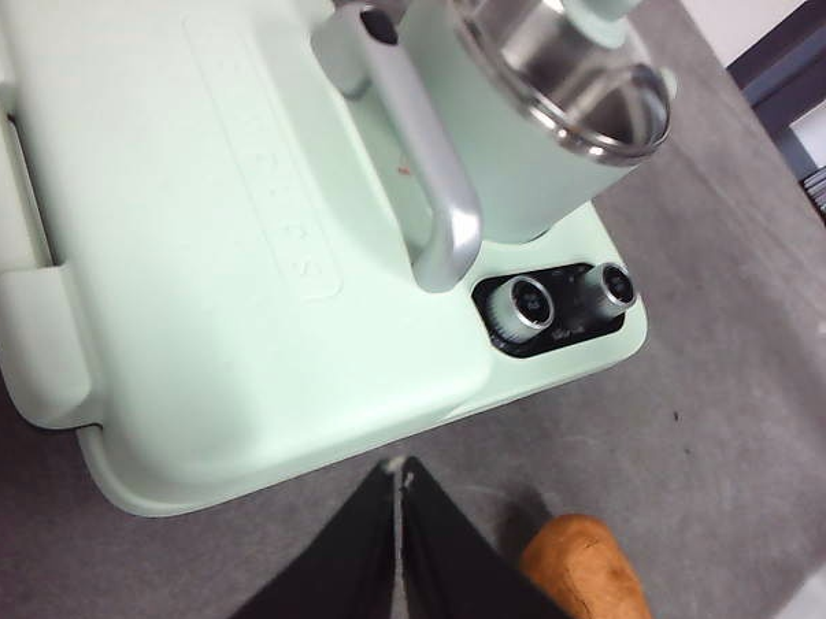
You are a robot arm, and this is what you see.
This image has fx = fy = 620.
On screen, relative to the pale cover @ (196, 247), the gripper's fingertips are lower.
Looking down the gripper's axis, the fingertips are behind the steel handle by 16.6 centimetres.
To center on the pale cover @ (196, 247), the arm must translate left.
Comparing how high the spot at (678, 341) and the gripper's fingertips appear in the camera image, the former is higher.
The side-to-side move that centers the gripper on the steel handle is 0.9 centimetres to the right.
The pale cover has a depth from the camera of 23.1 centimetres.
